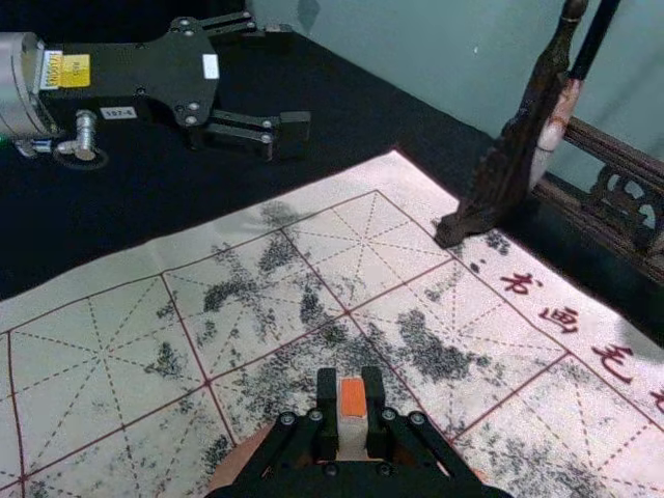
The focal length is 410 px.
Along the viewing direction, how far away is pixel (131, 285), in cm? 29 centimeters
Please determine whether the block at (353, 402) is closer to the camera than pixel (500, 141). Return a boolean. true
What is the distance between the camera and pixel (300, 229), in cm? 34 centimeters
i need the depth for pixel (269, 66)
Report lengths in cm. 57 centimeters
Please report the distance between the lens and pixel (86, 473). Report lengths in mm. 207 millimeters
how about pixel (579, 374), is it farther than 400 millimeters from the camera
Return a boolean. false
